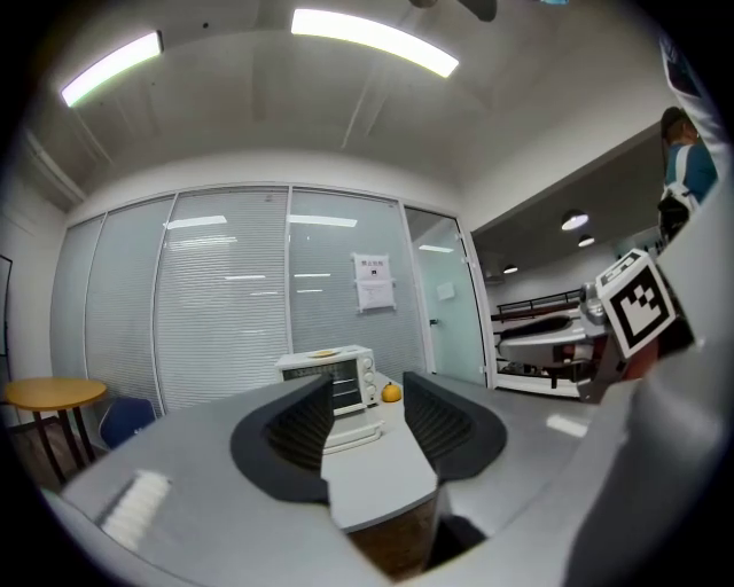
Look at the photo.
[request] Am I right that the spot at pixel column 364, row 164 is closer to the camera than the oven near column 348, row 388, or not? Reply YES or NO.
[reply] NO
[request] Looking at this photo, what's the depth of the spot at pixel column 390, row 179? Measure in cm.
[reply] 170.8 centimeters
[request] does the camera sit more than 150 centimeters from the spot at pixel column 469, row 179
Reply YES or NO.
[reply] YES
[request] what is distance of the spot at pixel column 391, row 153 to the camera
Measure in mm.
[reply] 1827 millimeters
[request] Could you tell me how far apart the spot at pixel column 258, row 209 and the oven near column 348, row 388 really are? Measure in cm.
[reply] 142.6 centimeters
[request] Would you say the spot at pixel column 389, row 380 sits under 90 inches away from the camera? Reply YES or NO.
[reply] YES
